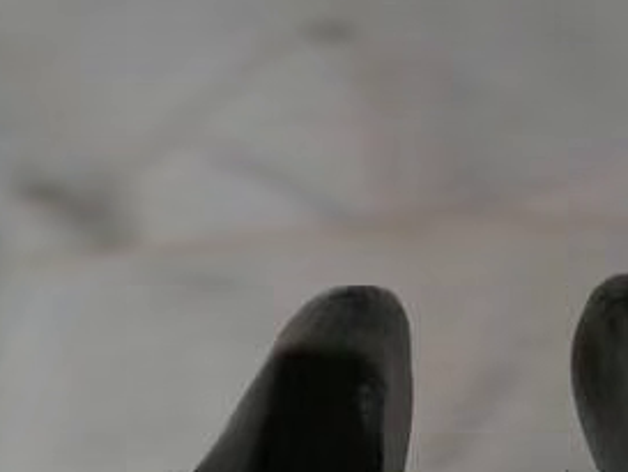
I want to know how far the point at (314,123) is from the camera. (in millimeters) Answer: ~809 mm
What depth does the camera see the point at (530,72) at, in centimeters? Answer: ~79.0 cm
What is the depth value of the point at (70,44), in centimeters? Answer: ~85.5 cm
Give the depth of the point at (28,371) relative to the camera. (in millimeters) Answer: ~820 mm
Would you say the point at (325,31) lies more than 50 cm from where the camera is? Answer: yes
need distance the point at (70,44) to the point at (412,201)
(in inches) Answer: ~13.1 in
